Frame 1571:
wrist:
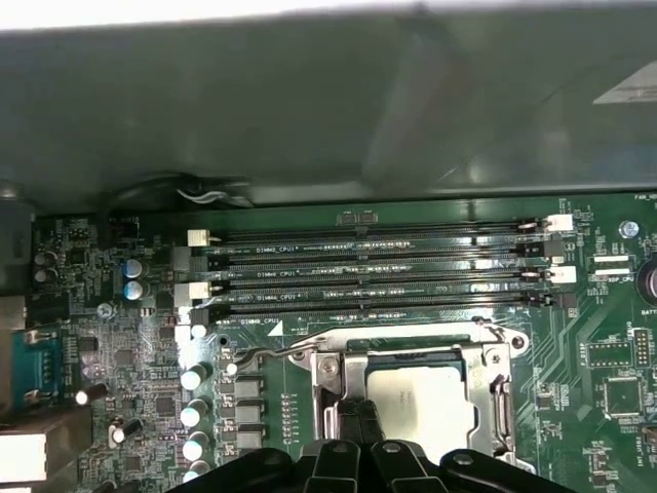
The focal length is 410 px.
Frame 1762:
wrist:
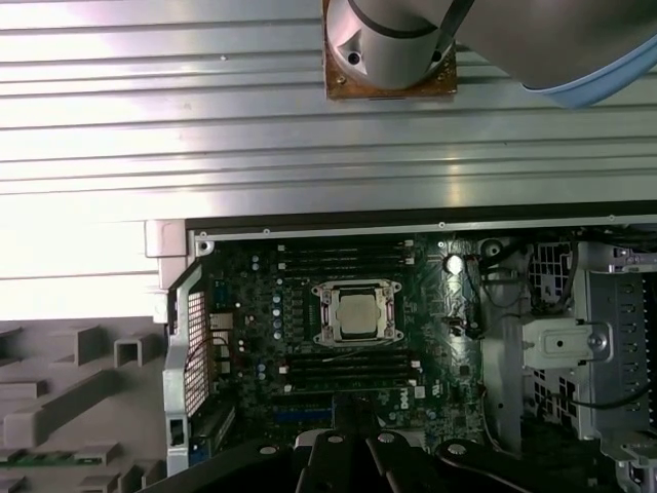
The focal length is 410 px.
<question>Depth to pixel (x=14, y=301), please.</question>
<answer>48.1 cm</answer>
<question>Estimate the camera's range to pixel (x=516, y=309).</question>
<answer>48.0 cm</answer>
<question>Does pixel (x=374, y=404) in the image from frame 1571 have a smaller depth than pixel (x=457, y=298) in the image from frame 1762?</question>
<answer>Yes</answer>
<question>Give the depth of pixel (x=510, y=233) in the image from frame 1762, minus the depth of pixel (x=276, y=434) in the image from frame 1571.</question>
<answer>31.2 cm</answer>
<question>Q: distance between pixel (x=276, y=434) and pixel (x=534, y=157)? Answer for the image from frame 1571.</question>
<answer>14.4 cm</answer>
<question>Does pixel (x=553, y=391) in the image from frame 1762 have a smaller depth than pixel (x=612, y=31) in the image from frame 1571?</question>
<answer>No</answer>
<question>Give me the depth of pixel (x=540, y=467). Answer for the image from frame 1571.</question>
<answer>17.2 cm</answer>
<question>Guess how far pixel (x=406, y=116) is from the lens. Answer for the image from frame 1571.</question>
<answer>8.7 cm</answer>
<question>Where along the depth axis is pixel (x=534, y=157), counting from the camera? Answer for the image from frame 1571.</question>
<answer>12.1 cm</answer>
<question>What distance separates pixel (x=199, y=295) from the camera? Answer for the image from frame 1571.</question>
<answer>15.4 cm</answer>
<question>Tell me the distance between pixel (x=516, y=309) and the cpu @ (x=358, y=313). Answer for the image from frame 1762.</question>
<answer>19.1 cm</answer>
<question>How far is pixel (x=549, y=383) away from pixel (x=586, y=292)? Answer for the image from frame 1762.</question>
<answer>11.6 cm</answer>
